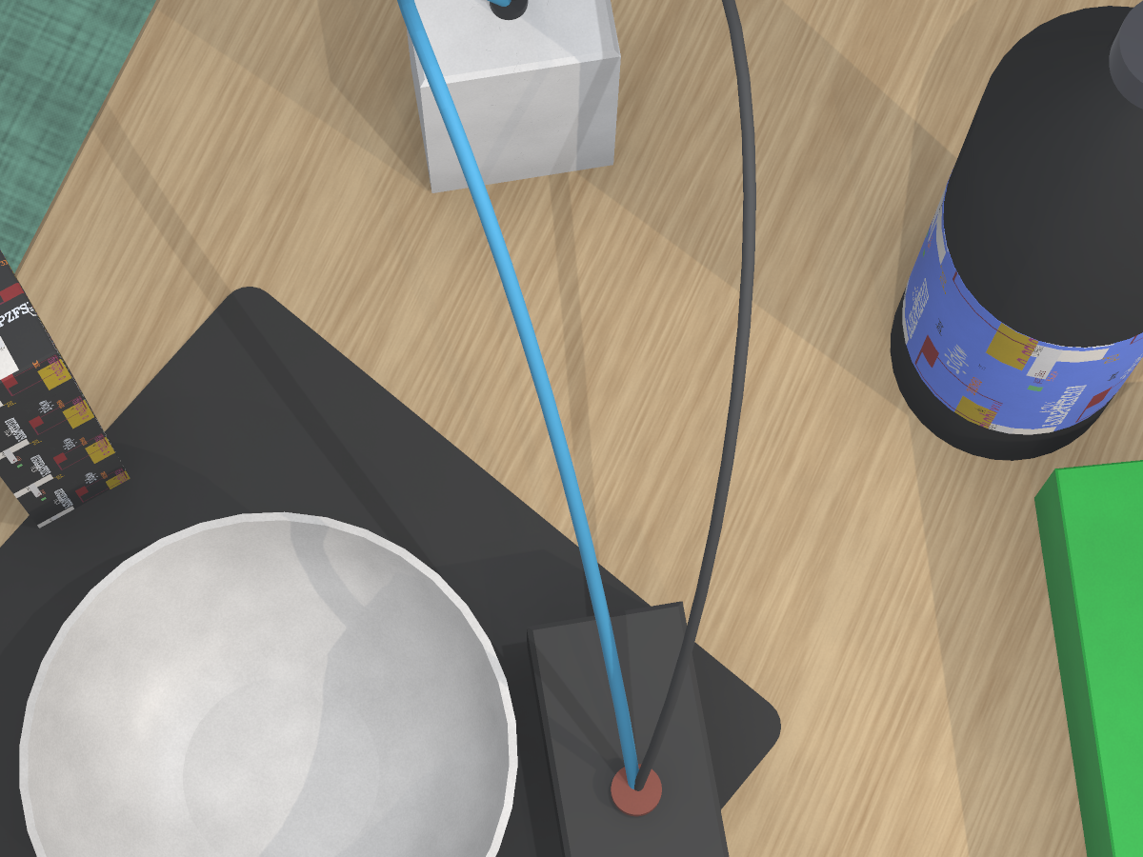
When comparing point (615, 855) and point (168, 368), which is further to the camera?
point (168, 368)

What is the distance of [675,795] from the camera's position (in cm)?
104.3

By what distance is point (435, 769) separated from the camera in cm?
107.4

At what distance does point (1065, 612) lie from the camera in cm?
107.7

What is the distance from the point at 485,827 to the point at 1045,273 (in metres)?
0.288

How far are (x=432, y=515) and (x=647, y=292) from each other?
0.120 metres

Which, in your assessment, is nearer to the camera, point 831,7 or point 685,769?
point 685,769

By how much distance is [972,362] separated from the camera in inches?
40.26

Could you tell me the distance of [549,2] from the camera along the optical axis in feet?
3.407

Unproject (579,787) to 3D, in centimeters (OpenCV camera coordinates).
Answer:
(0.3, 12.7, 104.3)

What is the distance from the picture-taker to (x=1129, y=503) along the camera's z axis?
1.066 metres

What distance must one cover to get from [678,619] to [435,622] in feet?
0.287

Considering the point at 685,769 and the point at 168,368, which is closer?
the point at 685,769

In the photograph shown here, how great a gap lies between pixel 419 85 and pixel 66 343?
7.42 inches

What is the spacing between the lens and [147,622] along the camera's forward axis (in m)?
1.072

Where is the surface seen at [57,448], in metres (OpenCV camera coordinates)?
(-0.180, 0.007, 1.034)

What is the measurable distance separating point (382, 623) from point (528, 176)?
0.187 m

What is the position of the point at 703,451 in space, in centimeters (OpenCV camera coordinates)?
(5.0, 0.9, 111.9)

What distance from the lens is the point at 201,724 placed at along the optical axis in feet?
3.566

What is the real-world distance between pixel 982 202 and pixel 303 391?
0.316 m

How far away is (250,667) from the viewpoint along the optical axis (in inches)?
42.96
